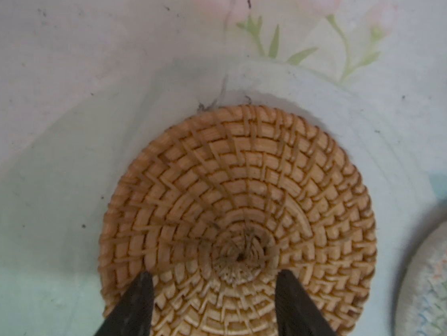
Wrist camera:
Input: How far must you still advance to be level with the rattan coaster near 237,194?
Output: 1.8 centimeters
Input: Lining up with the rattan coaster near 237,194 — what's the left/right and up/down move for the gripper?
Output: right: 0.9 centimeters; up: 2.5 centimeters
